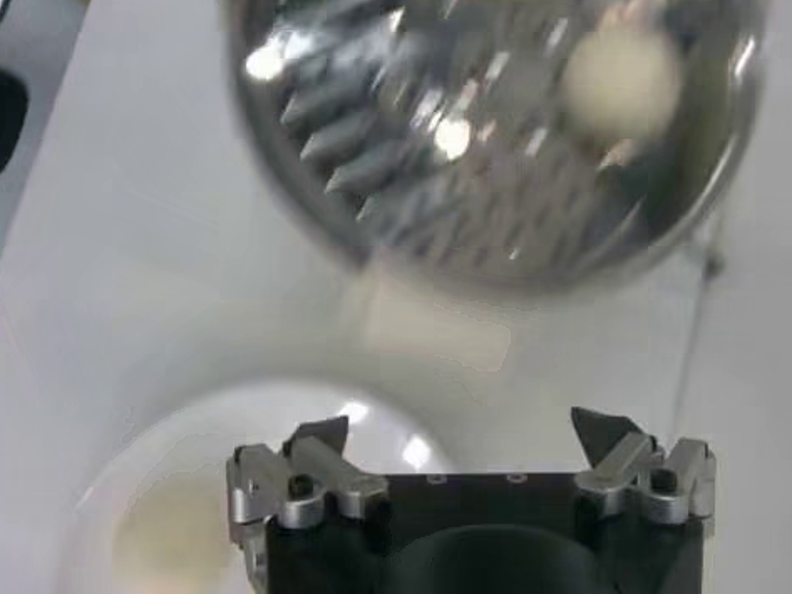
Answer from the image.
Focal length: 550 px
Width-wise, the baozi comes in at 3 inches.
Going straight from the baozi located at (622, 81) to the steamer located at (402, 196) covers 6 inches.
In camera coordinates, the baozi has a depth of 13 inches.
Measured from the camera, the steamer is 13 inches away.
